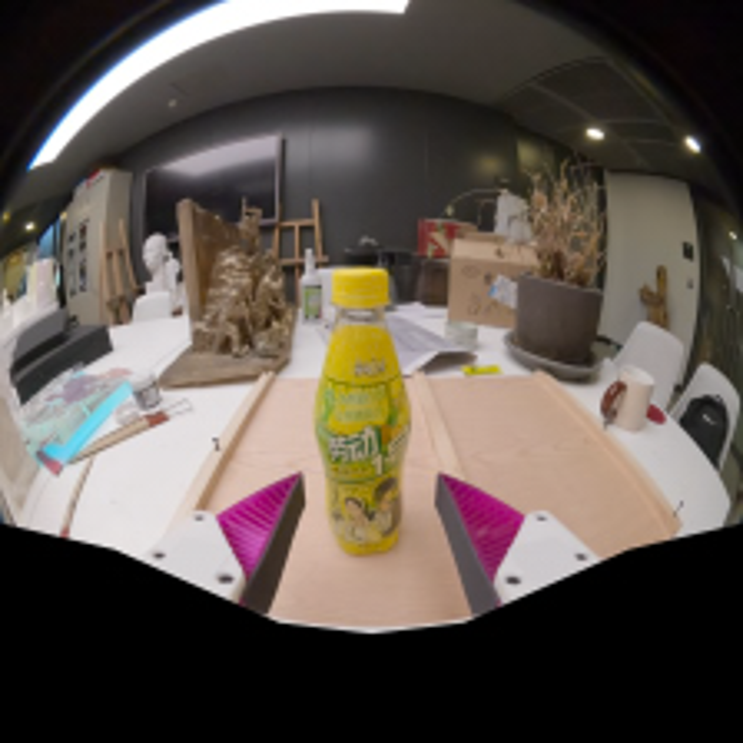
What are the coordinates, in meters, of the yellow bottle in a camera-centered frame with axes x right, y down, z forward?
[-0.005, 0.021, 0.157]
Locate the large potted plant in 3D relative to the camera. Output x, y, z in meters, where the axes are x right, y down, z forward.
[0.385, -0.125, 0.498]
